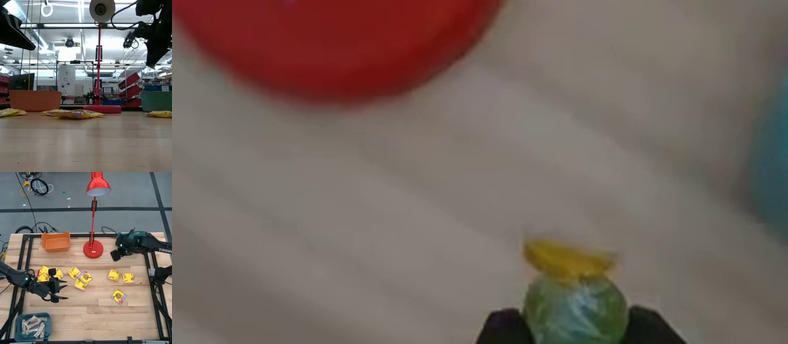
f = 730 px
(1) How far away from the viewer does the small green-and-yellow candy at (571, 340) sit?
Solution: 96 millimetres
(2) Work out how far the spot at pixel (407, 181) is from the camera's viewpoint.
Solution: 280 millimetres
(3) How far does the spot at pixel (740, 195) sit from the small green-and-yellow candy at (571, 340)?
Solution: 194 millimetres
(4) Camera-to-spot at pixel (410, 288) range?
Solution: 271 millimetres
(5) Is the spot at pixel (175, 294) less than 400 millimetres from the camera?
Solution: yes
